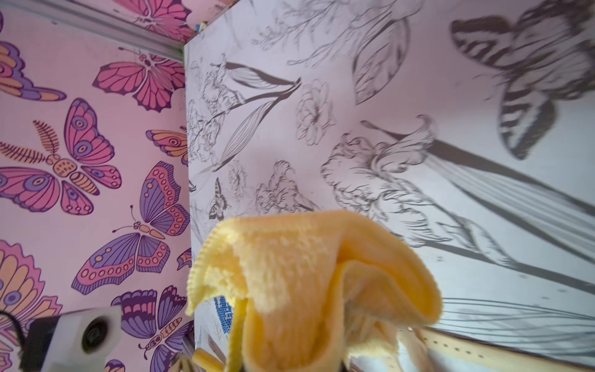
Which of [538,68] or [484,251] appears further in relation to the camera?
[484,251]

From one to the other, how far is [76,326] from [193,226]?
35.3 cm

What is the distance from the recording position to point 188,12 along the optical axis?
39.3cm

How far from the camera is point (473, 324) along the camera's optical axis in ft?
0.50

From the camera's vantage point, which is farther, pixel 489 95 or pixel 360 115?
pixel 360 115

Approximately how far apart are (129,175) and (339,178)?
0.49 m

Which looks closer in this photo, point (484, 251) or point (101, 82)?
point (484, 251)

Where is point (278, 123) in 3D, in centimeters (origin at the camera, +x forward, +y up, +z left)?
(27.3, 7.1, 1.7)

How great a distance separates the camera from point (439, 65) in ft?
0.51

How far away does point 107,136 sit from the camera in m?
0.44

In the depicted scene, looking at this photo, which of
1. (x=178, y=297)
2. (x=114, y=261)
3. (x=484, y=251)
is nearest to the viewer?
(x=484, y=251)

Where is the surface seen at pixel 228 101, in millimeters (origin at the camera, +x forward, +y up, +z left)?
(351, 127, 107)

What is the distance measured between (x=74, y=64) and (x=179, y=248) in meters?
0.43

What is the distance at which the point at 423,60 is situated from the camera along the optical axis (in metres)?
0.16

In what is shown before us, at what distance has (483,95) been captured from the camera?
140 mm

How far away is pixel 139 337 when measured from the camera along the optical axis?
523 millimetres

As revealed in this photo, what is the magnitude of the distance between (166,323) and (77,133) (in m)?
0.48

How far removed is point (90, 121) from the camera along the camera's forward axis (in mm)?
423

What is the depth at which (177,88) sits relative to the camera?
0.53m

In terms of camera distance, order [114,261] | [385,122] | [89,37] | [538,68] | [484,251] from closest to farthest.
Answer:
[538,68]
[484,251]
[385,122]
[89,37]
[114,261]

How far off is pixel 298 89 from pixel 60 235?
0.53 metres

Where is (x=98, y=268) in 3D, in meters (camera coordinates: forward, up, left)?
(0.451, -0.173, 0.419)

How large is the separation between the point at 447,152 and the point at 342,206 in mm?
99
